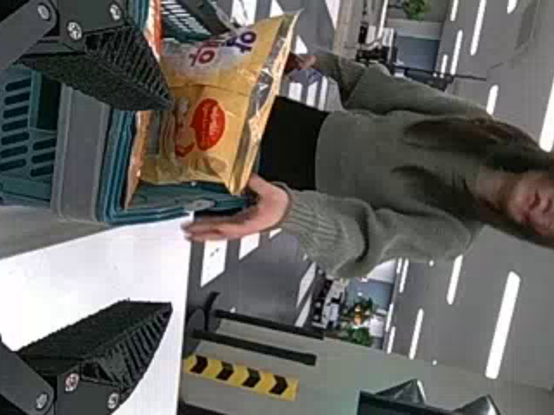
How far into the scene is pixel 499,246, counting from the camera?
14.6ft.
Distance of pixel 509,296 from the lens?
12.3ft.
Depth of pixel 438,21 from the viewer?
41.2ft.
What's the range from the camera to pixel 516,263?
12.5ft.
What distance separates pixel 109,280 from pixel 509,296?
14.0ft.
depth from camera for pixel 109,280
1.7ft.
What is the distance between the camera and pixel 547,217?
2.4ft.
